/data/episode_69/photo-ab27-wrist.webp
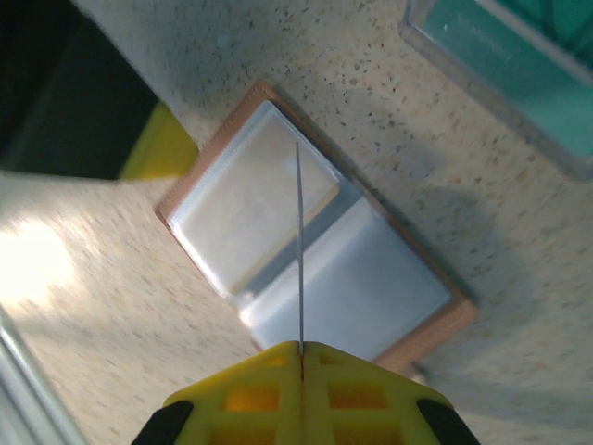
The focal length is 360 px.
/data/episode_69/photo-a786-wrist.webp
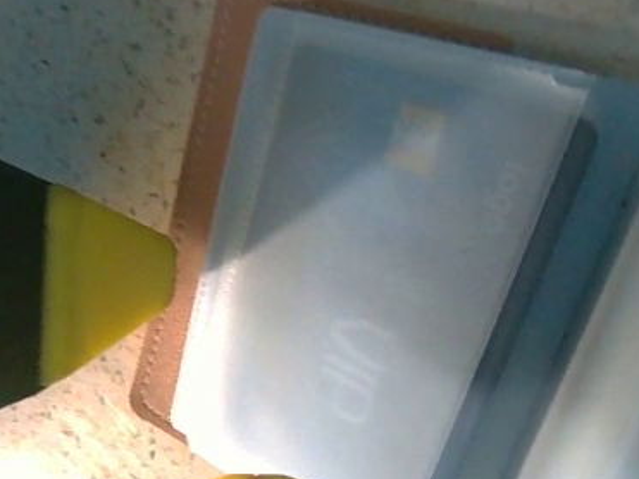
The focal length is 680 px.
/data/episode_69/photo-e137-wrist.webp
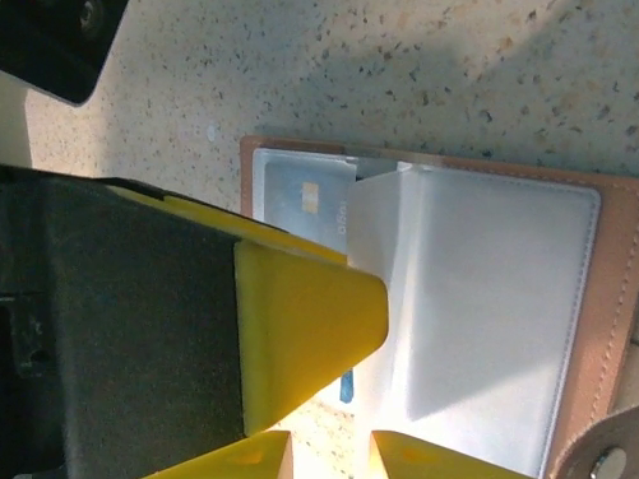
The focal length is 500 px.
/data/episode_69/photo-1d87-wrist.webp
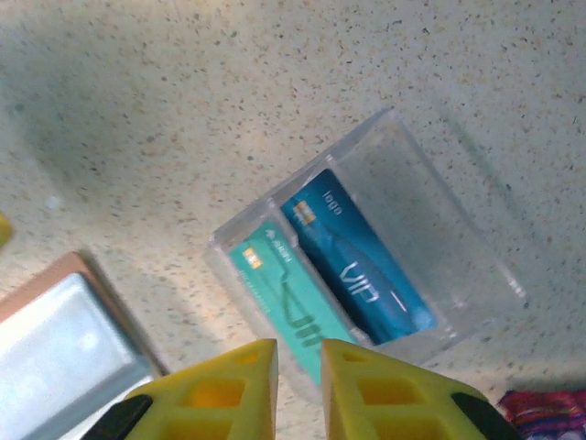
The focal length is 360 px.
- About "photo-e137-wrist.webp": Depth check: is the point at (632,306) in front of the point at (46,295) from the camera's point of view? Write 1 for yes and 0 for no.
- 0
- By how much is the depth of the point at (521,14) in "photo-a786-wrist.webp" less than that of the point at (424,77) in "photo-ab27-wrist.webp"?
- 51 mm.
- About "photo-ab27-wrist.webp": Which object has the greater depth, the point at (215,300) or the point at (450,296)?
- The point at (215,300).
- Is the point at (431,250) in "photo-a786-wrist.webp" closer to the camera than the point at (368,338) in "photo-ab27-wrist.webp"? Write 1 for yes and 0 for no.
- 1
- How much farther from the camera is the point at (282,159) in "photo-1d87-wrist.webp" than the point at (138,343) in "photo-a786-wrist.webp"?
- 51 mm.
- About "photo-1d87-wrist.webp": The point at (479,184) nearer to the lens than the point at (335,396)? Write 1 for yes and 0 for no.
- 0
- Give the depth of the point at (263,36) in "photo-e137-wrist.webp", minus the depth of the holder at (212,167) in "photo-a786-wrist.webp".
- 68 mm.
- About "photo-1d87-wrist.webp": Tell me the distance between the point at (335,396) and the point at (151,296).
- 176 mm.
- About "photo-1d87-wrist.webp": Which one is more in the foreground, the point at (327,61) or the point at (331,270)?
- The point at (331,270).
